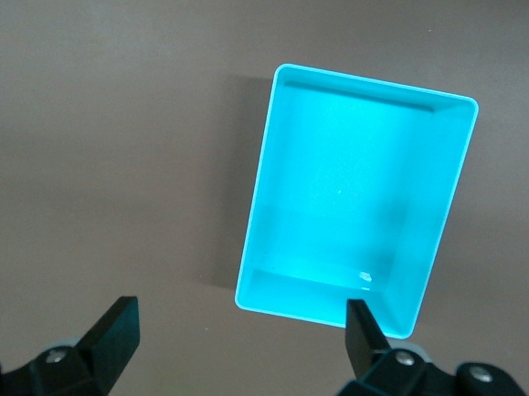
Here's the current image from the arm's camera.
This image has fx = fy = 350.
- how far to strafe and how far to raise or lower to aim at the turquoise bin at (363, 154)
Round it. Answer in a sentence.
- You point straight at the turquoise bin after moving 0.15 m right and 0.05 m up.
- fingertips to the turquoise bin, forward component along the tool axis only? Round it. Answer in a sentence.
- The remaining forward travel before the fingers are even with the turquoise bin is 0.37 m.
